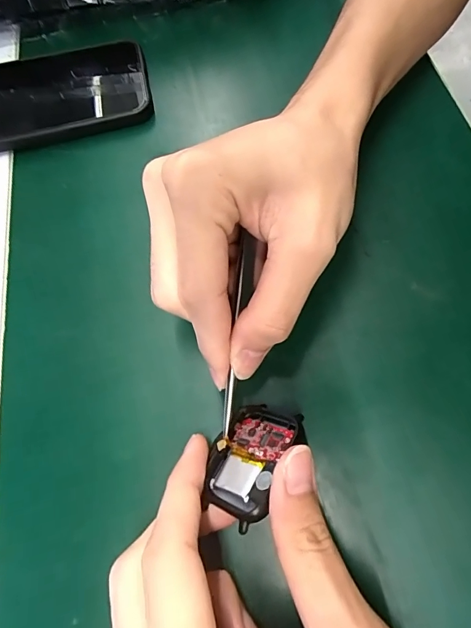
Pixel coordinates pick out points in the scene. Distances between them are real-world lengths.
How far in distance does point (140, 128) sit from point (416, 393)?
24.0cm

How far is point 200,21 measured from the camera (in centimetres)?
29.3

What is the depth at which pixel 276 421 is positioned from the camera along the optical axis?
0.610 ft

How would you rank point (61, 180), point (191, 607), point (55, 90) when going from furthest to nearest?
point (55, 90) > point (61, 180) > point (191, 607)

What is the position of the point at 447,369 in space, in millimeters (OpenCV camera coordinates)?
(105, 25, 192)

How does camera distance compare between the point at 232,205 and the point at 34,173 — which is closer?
the point at 232,205

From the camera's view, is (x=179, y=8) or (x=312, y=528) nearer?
(x=312, y=528)

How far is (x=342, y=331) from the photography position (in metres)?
0.207

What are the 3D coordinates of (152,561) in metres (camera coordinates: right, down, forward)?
(-0.026, 0.077, 0.141)

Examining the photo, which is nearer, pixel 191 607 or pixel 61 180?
pixel 191 607

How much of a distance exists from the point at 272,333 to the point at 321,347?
5.2cm

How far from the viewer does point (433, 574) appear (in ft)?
0.559

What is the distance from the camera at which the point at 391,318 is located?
204 millimetres

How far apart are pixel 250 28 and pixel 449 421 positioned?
1.072 ft

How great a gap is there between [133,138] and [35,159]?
0.066 m

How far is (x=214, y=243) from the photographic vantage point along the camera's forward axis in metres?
0.153

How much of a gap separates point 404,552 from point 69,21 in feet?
1.329

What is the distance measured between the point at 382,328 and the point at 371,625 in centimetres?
11.9

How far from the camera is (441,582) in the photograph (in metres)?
0.169

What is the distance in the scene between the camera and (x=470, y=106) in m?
1.033

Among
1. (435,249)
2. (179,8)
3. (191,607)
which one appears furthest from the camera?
(179,8)

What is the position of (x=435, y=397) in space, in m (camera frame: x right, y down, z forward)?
(0.097, 0.038, 0.190)

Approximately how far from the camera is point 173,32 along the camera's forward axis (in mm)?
293
